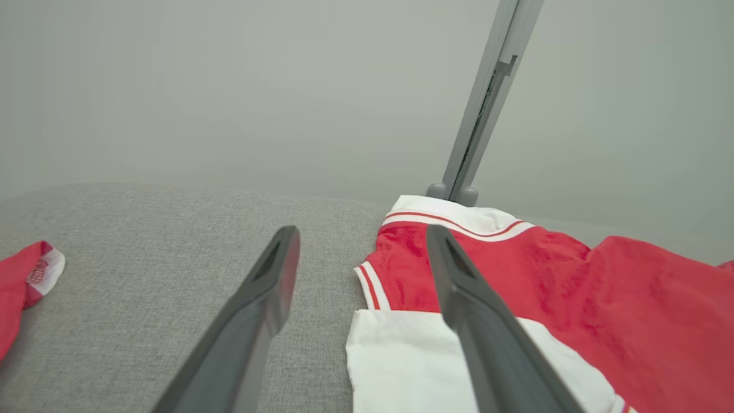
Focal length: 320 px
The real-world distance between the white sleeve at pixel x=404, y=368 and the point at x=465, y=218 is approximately 17 cm.
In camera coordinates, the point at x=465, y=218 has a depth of 31 cm.
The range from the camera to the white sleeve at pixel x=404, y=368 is 17 cm.
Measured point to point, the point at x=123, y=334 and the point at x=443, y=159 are 59 cm apart.
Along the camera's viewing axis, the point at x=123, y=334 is 18 cm out.
